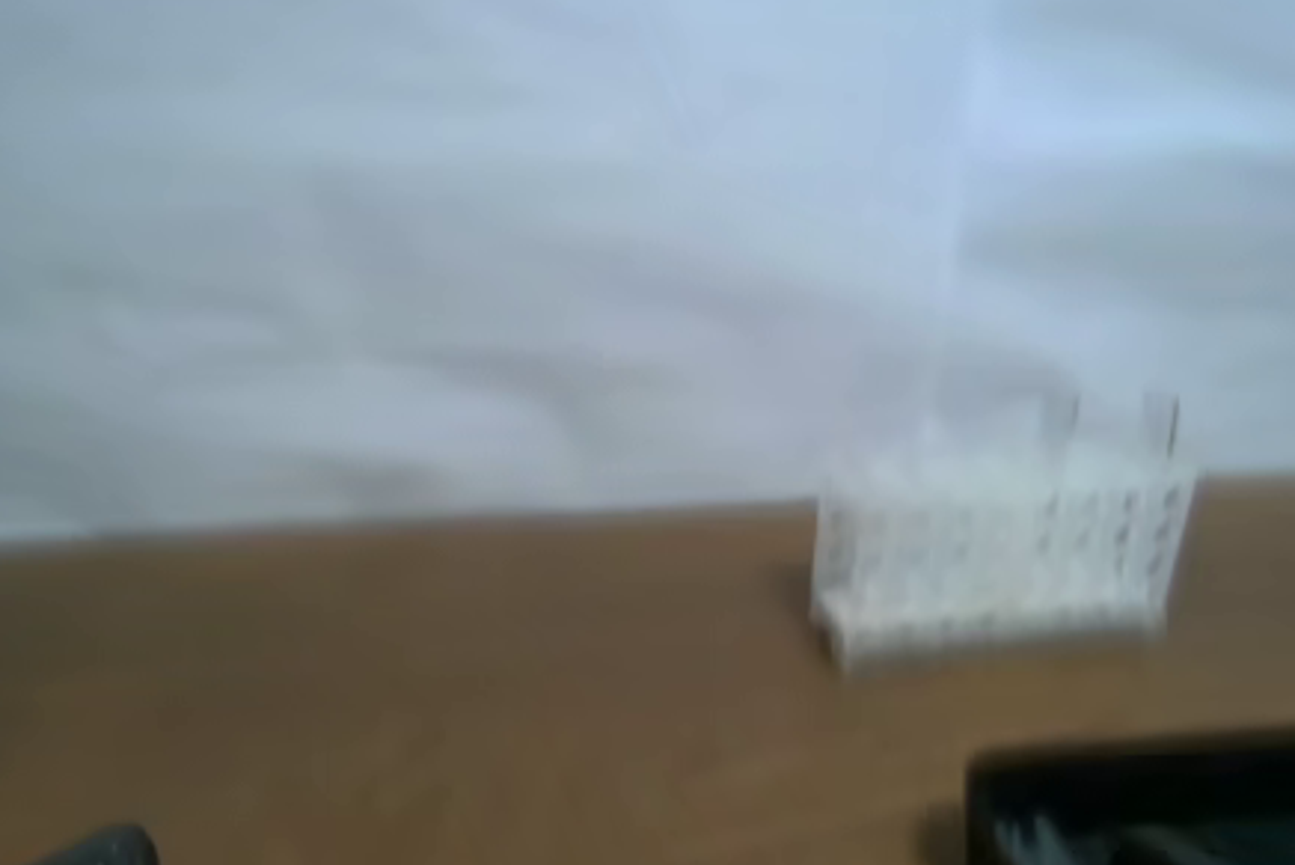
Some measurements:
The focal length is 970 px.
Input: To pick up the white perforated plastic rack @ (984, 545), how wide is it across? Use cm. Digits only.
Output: 9.8
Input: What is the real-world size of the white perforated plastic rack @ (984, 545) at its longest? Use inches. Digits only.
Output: 7.5
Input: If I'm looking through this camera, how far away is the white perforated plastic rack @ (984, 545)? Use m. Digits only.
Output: 0.477
